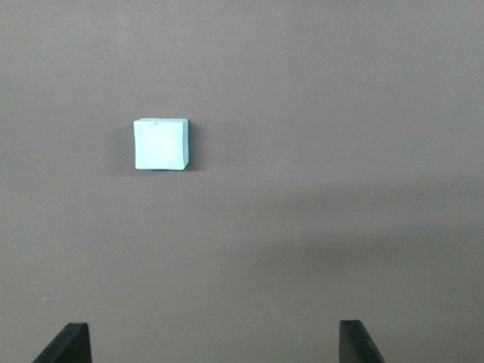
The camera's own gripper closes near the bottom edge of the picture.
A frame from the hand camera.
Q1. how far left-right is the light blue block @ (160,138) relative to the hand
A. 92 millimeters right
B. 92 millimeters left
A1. B. 92 millimeters left

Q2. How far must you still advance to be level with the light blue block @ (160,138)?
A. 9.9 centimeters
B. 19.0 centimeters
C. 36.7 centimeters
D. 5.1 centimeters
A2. C. 36.7 centimeters

